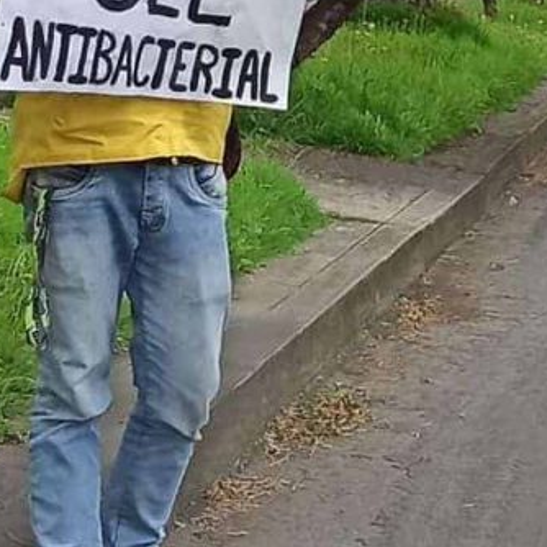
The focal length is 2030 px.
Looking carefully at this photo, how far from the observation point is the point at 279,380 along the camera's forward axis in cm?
651

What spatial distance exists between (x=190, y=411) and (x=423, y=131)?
8.82 meters

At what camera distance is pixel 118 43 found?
13.0ft

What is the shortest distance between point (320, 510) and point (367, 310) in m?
2.58

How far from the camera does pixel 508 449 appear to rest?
6.45 meters

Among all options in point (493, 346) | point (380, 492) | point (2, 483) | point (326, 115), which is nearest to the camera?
point (2, 483)

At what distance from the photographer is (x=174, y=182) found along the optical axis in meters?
4.00

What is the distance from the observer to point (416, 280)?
30.7ft

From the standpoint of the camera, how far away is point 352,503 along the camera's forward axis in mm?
5705

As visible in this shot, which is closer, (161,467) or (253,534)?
(161,467)

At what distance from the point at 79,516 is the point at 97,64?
896 mm

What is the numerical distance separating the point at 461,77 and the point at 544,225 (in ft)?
13.9

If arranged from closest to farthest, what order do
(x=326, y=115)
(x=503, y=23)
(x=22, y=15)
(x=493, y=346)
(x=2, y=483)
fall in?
(x=22, y=15) < (x=2, y=483) < (x=493, y=346) < (x=326, y=115) < (x=503, y=23)

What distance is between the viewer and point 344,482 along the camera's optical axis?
5921mm

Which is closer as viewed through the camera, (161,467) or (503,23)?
(161,467)

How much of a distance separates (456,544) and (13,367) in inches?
50.6

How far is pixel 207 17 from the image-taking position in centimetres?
412

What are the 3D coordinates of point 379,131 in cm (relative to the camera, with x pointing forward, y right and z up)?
(1224, 64, 85)

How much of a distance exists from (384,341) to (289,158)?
3.65m

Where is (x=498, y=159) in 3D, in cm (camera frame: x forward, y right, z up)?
(1277, 141, 71)

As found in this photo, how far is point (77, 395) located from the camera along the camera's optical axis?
3.99 m

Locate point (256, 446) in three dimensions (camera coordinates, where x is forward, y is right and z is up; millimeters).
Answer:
(6175, -52, -521)

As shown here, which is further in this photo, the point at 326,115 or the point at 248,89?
the point at 326,115
